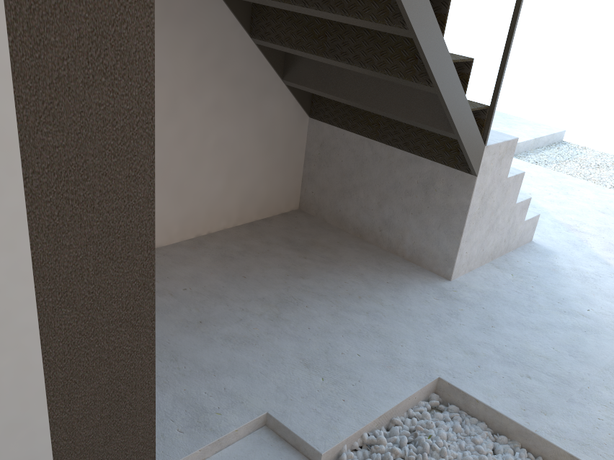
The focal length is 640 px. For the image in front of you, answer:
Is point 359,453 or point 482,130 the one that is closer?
point 359,453

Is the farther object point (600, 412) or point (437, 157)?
point (437, 157)

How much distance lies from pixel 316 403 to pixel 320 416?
7 cm

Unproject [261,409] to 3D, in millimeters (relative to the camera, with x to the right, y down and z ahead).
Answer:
(-165, 645, 2243)

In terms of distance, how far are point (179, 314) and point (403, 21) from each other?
149 cm

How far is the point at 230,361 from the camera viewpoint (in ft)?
8.15

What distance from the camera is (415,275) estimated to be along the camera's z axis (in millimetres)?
3377

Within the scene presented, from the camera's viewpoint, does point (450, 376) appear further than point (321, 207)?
No

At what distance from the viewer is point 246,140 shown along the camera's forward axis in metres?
3.52

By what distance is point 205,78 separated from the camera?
3186 mm

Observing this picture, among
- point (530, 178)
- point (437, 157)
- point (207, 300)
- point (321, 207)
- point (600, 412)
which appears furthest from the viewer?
point (530, 178)

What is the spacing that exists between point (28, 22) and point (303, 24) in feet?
6.42

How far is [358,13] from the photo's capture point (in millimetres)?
2488

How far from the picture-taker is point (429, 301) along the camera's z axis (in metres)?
3.12

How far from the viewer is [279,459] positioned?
210 cm

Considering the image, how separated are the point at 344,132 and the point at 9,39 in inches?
102

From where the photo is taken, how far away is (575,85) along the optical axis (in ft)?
48.8

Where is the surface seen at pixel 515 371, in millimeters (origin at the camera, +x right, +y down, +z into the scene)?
(882, 596, 2651)

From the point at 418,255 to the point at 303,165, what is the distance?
949 millimetres

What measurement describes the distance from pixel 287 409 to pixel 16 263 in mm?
1214

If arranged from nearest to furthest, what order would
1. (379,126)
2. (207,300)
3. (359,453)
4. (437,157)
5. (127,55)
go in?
(127,55) < (359,453) < (207,300) < (437,157) < (379,126)

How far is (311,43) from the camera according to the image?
3.00m

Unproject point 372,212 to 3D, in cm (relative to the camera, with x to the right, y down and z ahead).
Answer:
(37, -10, 363)
